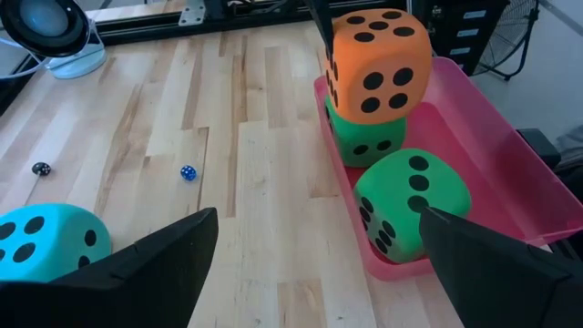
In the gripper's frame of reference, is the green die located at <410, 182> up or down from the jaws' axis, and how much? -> Down: 4.4 cm.
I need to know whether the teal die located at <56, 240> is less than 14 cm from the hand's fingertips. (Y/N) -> N.
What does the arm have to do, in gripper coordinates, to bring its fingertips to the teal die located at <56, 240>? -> Left: 21.5 cm, down: 9.0 cm and forward: 11.7 cm.
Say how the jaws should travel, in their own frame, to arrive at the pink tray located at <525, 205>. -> Right: 22.6 cm, down: 8.4 cm and forward: 17.2 cm.
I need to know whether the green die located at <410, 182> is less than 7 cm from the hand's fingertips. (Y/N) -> N.
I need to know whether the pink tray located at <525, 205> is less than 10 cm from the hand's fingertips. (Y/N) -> N.
